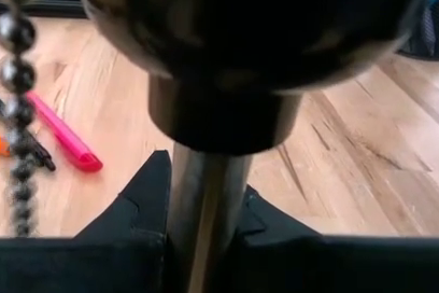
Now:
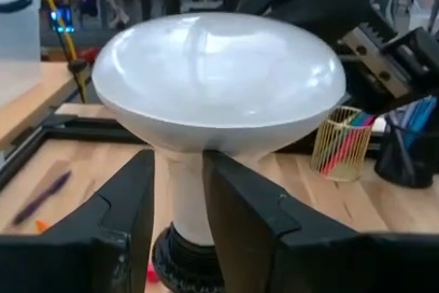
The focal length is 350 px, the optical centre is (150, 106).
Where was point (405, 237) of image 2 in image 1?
on the gripper
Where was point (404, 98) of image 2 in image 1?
moved
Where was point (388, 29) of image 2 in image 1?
moved
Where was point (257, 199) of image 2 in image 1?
on the gripper
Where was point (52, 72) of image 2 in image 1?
out of view
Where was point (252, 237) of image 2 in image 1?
on the gripper
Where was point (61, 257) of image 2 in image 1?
on the gripper
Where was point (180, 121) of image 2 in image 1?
out of view
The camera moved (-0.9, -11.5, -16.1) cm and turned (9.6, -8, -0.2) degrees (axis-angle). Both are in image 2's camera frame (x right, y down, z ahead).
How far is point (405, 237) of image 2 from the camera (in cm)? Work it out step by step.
Same point in image 1: it moves with the camera, so can't triangulate
Depth ~ 3.6 cm
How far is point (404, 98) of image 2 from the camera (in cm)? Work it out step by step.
Same point in image 1: it moved, so can't triangulate
Depth ~ 20.3 cm
